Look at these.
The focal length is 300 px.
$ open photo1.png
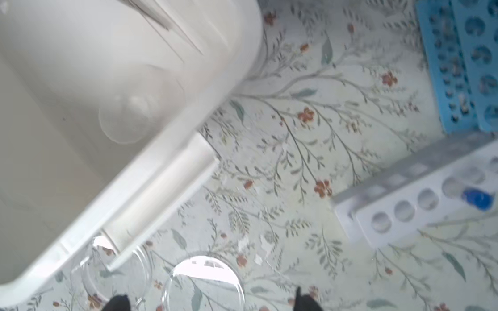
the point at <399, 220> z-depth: 28.9 centimeters
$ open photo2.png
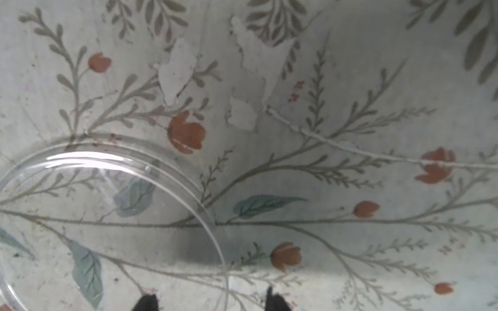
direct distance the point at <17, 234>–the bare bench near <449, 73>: 15.1 centimeters
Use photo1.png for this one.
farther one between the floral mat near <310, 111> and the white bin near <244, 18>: The floral mat
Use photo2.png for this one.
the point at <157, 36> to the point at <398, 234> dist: 10.3 centimeters
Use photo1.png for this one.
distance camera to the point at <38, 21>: 32.5 centimeters
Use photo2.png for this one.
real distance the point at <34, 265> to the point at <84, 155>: 5.1 centimeters
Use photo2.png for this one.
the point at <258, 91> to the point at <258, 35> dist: 1.5 centimeters
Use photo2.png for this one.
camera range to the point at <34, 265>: 10.8 centimeters
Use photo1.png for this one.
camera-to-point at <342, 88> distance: 33.0 centimeters
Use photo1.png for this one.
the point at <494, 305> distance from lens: 34.2 centimeters
